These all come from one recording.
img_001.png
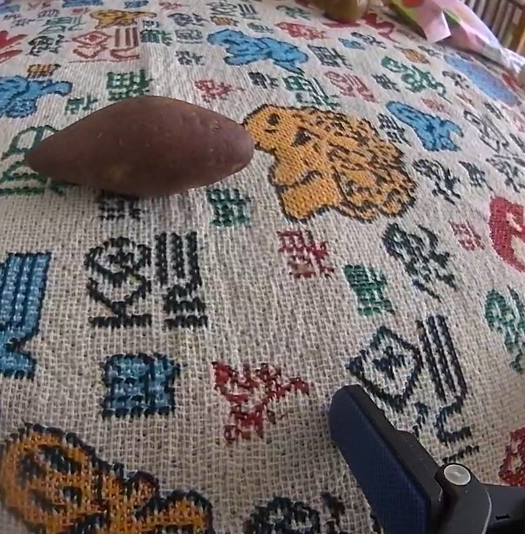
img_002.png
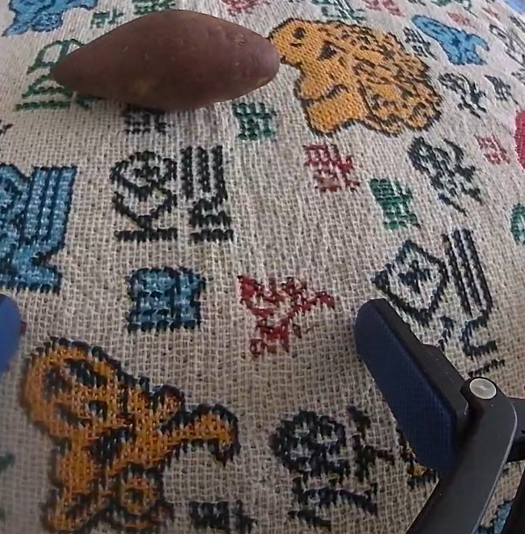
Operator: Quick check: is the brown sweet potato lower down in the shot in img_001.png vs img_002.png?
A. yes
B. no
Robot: A
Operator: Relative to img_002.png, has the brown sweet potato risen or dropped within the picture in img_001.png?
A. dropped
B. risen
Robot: A
